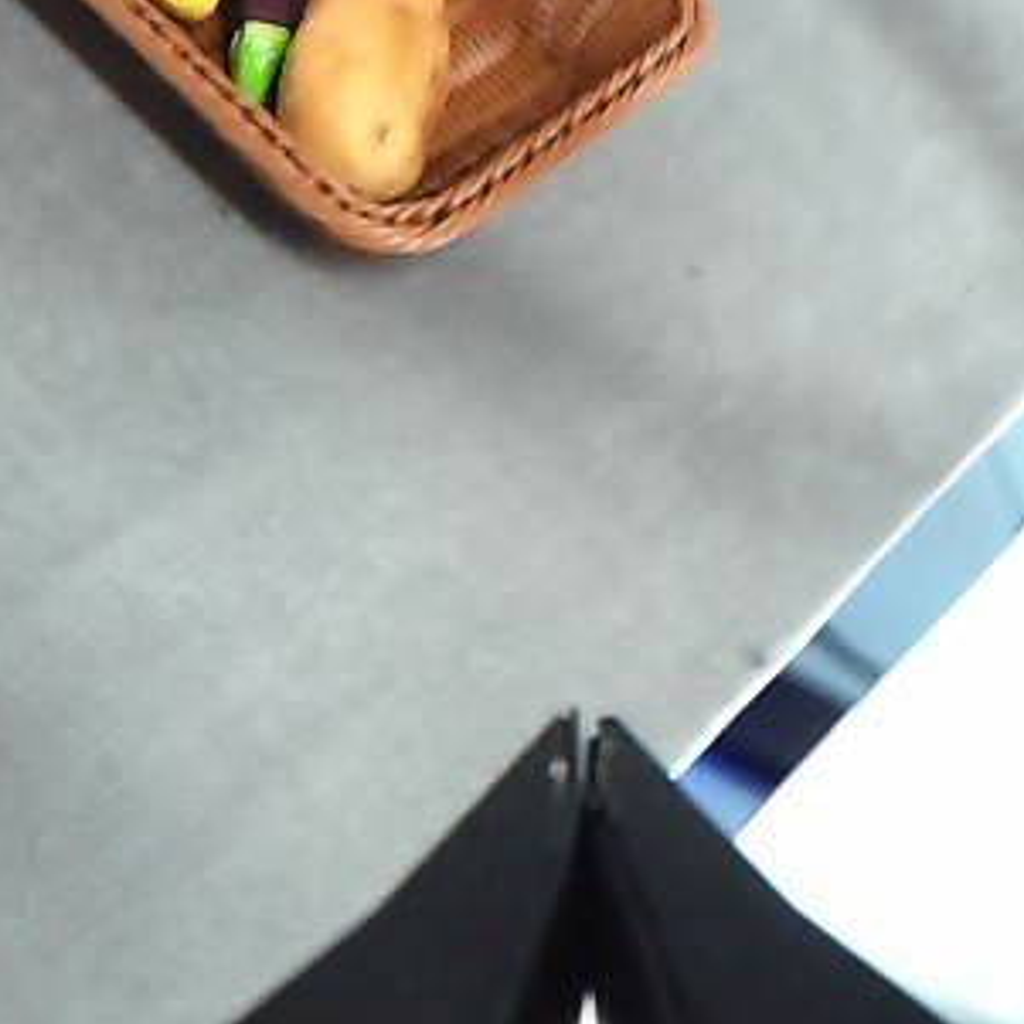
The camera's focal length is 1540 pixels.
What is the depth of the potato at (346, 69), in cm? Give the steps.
Real span ≈ 5.4 cm
Edges: (291, 55), (440, 93)
Span in pixels = √((440 − 291)² + (93 − 55)²) = 154 px
Distance = focal length × real span ÷ span in pixels = 1540 × 5.4 ÷ 154 = 54.0 cm
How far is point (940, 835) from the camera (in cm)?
53.2
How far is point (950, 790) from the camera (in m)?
0.54
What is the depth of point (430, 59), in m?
0.56
